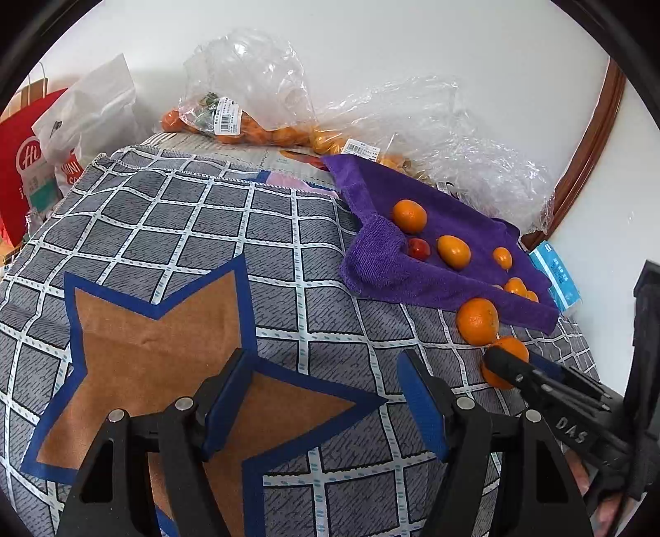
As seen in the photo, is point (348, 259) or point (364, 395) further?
point (348, 259)

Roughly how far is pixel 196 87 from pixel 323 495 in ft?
1.25

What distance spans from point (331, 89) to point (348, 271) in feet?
1.27

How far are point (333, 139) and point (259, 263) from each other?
0.29 m

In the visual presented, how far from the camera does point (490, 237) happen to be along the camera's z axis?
0.37 meters

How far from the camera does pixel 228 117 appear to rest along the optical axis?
24.6cm

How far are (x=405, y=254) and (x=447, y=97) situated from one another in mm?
341

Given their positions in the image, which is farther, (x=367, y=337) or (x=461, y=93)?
(x=461, y=93)

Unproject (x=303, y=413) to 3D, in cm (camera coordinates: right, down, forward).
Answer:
(-1.0, 6.0, 10.9)

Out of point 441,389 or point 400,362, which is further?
point 400,362

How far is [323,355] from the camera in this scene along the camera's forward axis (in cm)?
13.6

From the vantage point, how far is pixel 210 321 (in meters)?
0.12

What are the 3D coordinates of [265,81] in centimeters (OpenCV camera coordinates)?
(-6.4, -21.6, 19.7)

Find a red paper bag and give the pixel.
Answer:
[21, 165]

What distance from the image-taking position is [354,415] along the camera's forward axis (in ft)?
0.38

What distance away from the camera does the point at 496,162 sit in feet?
1.08

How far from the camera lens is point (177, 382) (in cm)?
9.6

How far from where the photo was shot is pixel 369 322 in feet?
0.55
